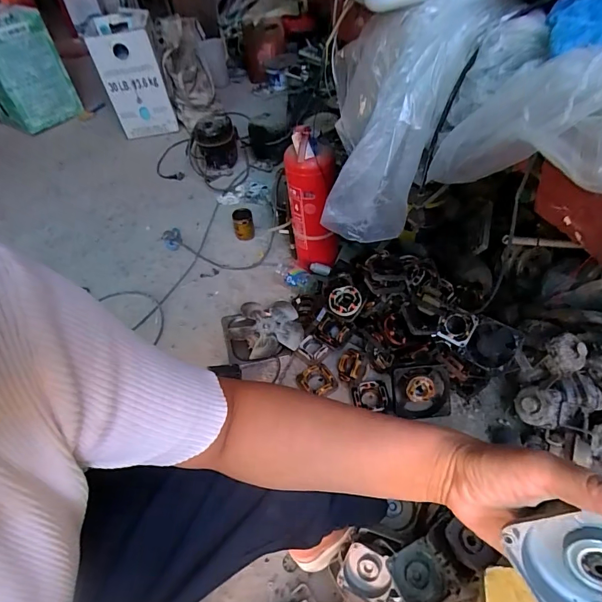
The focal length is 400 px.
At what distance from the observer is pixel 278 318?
1018mm

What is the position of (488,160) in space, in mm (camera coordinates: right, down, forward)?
(228, -171, 485)

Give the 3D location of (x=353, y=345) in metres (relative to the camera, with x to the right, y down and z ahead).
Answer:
(0.135, 0.114, 1.019)

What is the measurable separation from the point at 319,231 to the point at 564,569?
915 millimetres

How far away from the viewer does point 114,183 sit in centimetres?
167.9

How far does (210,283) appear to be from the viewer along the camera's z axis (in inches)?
48.49

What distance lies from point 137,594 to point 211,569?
7.0 centimetres

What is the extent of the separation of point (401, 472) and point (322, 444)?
6.2cm

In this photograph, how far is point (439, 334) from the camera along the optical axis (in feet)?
3.049

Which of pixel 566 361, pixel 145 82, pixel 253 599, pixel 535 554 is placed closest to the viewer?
pixel 535 554

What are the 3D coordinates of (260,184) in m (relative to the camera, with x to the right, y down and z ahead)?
(-0.153, -0.443, 1.539)

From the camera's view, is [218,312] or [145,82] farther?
[145,82]

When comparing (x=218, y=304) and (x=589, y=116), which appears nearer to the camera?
(x=589, y=116)

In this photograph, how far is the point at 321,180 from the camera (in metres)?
0.955

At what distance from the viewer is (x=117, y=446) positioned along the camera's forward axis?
0.255 m

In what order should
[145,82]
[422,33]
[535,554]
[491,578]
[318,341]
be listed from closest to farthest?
[535,554] < [491,578] < [422,33] < [318,341] < [145,82]

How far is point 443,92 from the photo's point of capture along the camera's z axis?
522 millimetres

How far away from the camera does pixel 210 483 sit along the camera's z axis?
37.0 cm

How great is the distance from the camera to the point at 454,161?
20.36 inches

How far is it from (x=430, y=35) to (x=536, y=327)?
0.645 meters

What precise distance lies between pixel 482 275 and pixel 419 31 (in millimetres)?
642

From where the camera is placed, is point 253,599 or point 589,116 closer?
point 589,116

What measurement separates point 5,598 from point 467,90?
2.032ft
